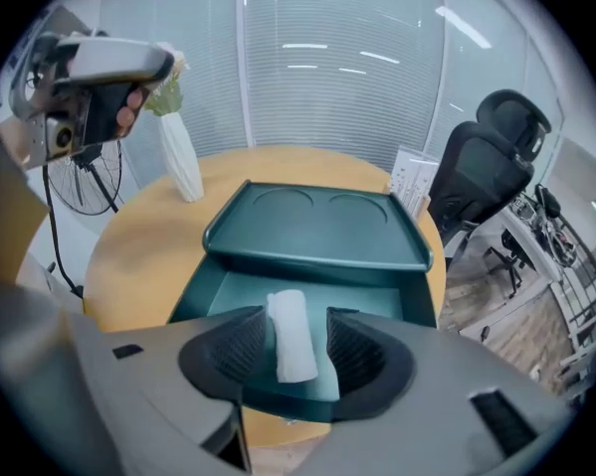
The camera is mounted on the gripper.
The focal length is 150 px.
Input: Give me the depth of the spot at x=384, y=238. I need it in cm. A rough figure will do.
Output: about 16 cm
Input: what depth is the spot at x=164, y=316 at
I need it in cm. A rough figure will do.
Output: about 14 cm
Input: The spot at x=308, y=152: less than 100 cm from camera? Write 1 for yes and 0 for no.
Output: 1
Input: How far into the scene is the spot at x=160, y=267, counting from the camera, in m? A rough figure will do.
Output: about 0.20 m
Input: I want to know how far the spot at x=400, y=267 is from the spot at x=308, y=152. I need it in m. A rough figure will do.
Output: about 0.69 m
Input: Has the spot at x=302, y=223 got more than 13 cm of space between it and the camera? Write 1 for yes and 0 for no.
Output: 1
